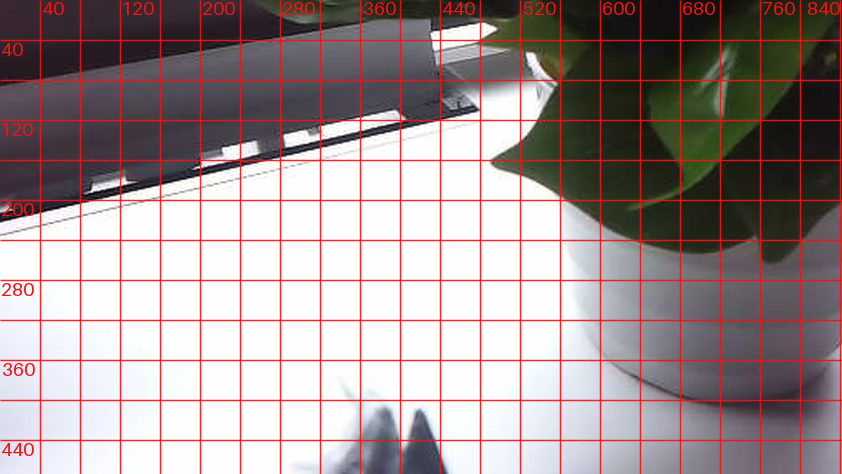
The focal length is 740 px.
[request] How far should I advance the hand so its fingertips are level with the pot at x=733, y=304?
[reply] 14.7 cm.
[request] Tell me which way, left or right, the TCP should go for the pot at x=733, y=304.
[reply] Right.
